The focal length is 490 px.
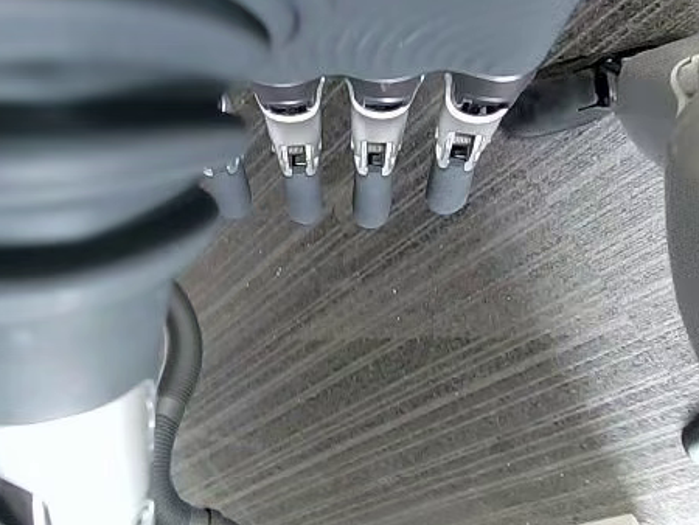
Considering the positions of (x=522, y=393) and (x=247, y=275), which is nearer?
(x=522, y=393)

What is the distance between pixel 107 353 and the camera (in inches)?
2.43

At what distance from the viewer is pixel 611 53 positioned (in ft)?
1.653

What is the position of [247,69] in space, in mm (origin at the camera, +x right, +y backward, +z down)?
(-14, -67, -26)

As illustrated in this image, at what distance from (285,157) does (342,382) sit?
2.119 ft

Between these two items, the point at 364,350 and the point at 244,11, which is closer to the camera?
the point at 244,11

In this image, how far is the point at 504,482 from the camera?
2.342 ft

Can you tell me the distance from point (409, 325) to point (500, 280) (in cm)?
14.2

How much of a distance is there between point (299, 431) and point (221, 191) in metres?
0.743

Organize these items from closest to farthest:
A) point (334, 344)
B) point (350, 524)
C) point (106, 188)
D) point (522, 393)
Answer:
point (106, 188) < point (522, 393) < point (334, 344) < point (350, 524)

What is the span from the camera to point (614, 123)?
1.715 ft

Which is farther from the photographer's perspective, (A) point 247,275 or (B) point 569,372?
(A) point 247,275

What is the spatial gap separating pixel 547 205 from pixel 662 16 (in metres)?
0.202

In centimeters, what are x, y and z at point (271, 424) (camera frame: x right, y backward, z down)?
(-14.2, -86.8, 29.4)

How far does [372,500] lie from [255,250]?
469mm

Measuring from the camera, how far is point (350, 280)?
0.703 meters

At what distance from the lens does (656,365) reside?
23.17 inches

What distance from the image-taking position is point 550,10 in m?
0.088

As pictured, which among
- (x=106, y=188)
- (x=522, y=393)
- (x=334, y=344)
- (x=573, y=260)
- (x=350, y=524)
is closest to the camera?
(x=106, y=188)

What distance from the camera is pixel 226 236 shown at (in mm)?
768

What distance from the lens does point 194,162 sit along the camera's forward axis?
64 millimetres

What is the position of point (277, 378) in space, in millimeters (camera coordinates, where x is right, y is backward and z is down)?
(-124, -823, 198)

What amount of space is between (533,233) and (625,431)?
0.281 m
